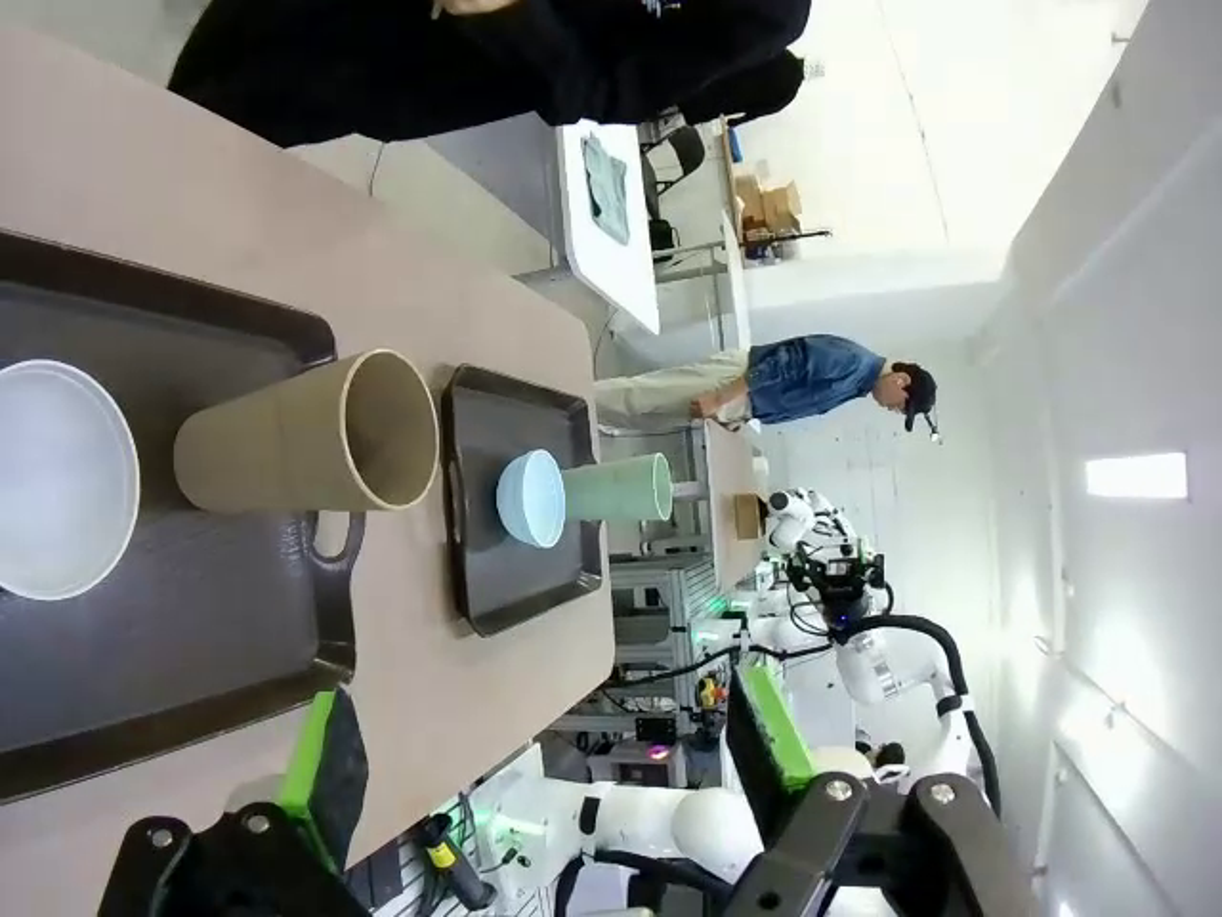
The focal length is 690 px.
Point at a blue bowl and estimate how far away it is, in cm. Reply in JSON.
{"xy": [531, 486], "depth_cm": 76.6}
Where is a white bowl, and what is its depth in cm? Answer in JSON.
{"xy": [69, 467], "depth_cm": 29.8}
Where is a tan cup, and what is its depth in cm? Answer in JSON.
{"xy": [337, 438], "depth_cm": 31.9}
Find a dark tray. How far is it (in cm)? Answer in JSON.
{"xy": [218, 625], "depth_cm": 40.8}
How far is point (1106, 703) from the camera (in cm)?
259.1
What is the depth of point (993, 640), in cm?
473.4
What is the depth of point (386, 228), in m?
0.636
